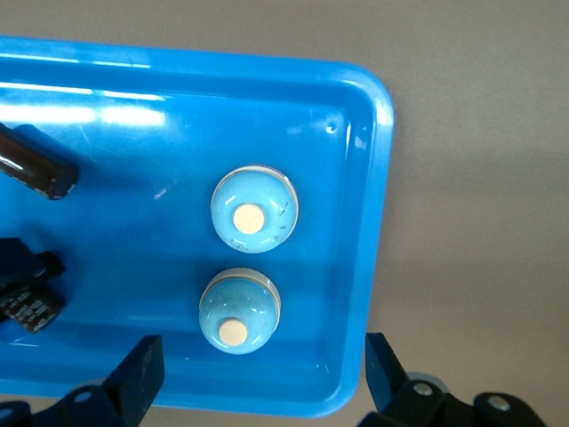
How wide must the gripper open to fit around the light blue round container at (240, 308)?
5.9 cm
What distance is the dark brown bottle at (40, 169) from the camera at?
23.8 cm
